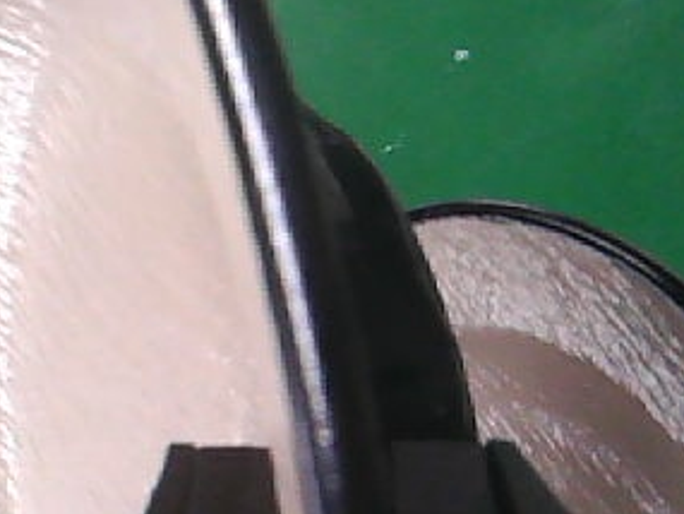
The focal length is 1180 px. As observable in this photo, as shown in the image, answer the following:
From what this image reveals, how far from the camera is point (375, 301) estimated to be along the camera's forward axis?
0.437 ft

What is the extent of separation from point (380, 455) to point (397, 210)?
2.44 inches

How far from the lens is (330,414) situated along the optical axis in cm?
9.6

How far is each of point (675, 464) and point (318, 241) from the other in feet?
0.545

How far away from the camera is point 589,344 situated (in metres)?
0.259

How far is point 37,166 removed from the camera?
0.724ft

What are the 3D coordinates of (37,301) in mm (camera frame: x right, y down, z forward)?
(-58, 8, 227)

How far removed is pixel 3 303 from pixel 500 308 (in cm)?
11.2

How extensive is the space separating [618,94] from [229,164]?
57.6 centimetres

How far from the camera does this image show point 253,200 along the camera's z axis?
0.104 m

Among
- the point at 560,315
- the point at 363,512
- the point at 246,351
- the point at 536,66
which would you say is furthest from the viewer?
the point at 536,66

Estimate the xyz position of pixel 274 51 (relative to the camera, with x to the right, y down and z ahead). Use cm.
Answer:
(-0.6, -1.9, 10.7)

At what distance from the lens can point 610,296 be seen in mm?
255

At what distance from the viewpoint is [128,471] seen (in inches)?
8.14

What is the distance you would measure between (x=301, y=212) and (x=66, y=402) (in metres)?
0.132

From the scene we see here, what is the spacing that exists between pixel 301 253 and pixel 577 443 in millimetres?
176

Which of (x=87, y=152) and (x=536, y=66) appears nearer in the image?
(x=87, y=152)

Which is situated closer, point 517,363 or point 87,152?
point 87,152

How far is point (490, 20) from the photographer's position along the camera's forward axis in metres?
0.775

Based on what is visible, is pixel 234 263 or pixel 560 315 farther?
pixel 560 315

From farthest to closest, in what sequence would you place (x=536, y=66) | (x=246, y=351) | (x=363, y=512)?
(x=536, y=66) → (x=246, y=351) → (x=363, y=512)

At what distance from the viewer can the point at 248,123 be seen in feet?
0.343

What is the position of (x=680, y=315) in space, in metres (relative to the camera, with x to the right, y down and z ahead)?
(0.069, 0.012, 0.245)
